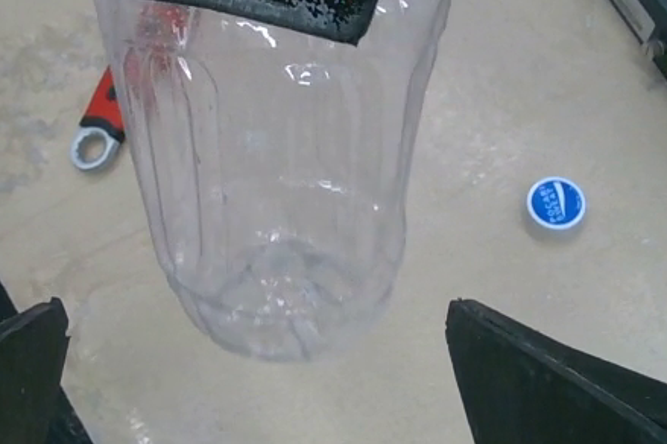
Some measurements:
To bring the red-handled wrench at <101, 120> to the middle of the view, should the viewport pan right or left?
left
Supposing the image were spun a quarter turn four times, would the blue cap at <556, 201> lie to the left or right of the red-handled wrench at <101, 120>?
right
